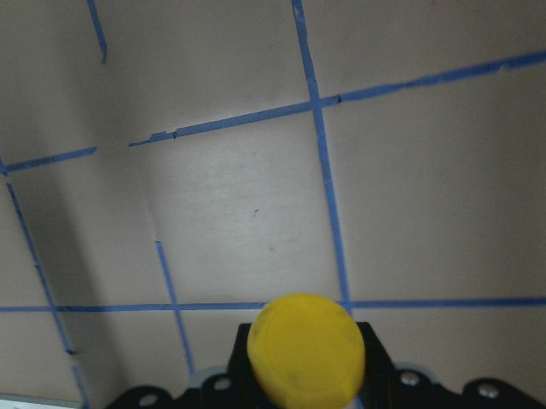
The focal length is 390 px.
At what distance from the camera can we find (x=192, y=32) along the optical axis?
17.84 inches

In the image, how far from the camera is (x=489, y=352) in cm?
43.1

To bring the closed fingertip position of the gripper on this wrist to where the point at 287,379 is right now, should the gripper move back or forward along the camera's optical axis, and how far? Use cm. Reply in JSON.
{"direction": "back", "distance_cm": 3.7}

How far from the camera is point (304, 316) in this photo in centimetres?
13.8

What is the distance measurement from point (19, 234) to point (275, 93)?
45.3cm

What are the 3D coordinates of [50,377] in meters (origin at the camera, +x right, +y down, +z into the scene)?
(-0.370, 0.286, 0.638)

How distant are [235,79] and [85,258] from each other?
33.9 cm

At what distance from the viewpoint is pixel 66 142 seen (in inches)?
21.06

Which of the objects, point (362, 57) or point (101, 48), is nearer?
point (362, 57)

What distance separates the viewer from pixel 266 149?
45.7 cm

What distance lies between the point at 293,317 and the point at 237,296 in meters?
0.384

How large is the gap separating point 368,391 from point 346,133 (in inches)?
12.90

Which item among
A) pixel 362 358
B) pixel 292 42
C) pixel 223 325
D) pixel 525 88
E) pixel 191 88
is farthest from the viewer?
pixel 223 325

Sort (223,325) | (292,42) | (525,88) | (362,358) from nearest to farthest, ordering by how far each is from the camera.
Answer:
(362,358) < (525,88) < (292,42) < (223,325)

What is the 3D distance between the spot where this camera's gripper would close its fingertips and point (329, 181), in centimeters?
29.9

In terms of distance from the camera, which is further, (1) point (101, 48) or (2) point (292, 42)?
(1) point (101, 48)

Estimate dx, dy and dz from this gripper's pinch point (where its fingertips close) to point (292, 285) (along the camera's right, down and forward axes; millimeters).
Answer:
(7, 43, 323)

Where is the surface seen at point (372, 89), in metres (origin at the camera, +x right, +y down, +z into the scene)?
(0.098, -0.118, 0.410)

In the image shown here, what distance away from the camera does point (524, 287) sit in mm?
407

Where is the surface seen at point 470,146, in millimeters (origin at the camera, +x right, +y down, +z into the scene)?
(193, -55, 395)

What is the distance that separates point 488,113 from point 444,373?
291mm

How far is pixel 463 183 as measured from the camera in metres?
0.404

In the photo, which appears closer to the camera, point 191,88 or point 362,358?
point 362,358

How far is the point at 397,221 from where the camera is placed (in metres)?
0.431

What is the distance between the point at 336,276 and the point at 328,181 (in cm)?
11.4

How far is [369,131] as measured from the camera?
16.52 inches

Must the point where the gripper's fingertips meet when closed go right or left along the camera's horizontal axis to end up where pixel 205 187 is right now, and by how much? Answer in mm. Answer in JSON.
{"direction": "left", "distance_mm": 101}
